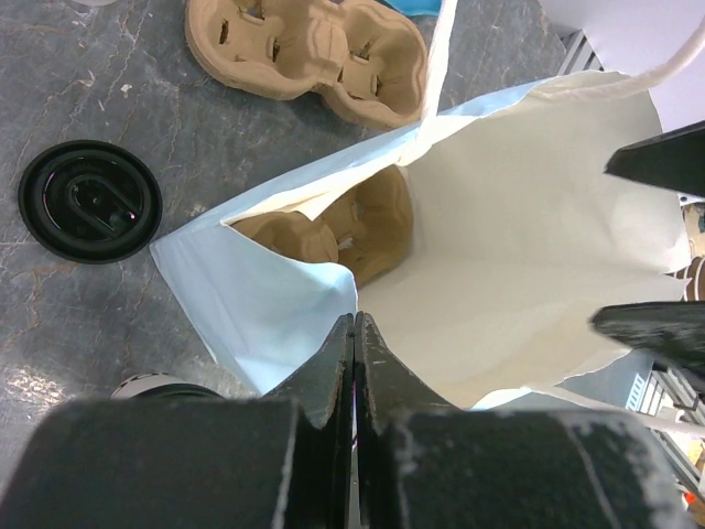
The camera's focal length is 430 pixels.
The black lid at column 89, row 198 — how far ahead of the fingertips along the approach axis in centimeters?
14.5 cm

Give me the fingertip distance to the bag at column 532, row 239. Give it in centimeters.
19.7 cm

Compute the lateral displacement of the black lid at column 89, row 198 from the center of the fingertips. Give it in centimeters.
18.5 cm left

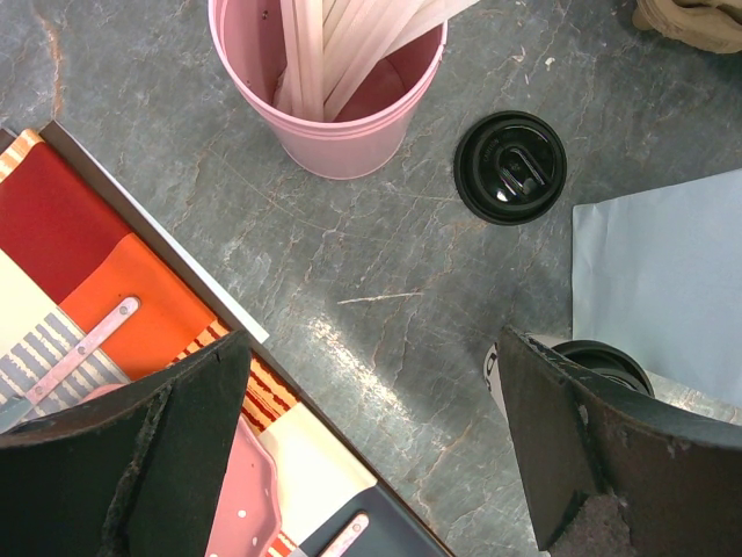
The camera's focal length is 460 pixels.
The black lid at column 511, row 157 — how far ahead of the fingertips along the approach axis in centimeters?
21.2 cm

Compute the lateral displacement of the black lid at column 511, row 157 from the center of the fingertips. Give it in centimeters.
10.5 cm right

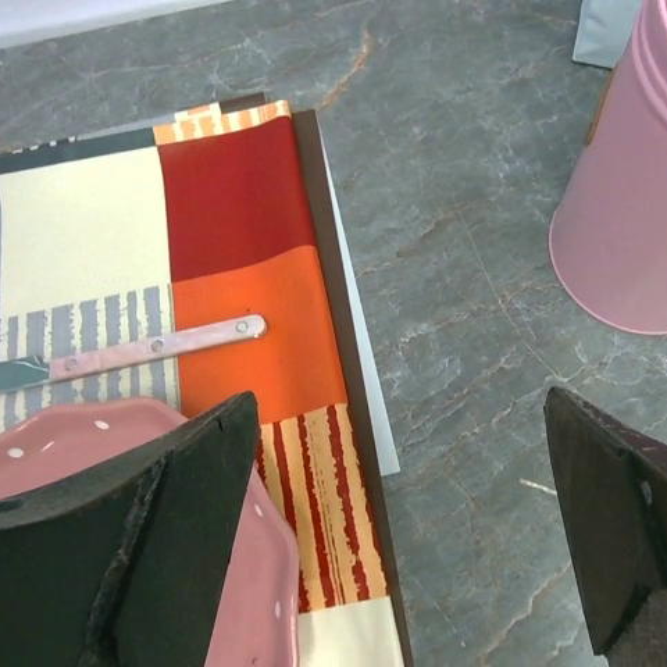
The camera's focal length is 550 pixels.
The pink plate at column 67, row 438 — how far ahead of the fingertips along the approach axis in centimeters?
5.2 cm

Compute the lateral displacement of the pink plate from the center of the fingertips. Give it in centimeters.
16.8 cm left

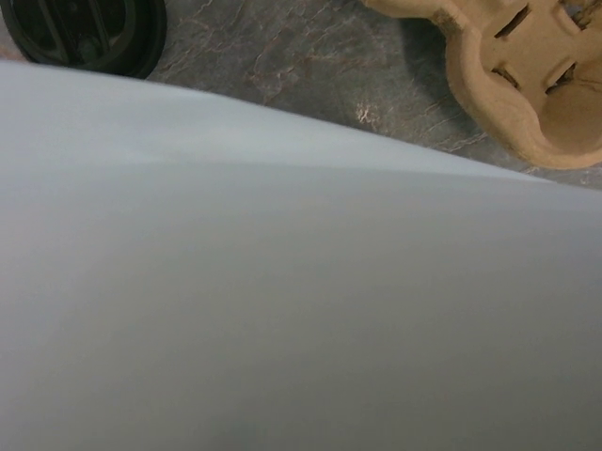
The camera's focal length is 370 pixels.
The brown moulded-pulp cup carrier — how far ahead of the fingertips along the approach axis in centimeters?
12.3 cm

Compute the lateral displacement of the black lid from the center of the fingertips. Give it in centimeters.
10.1 cm left

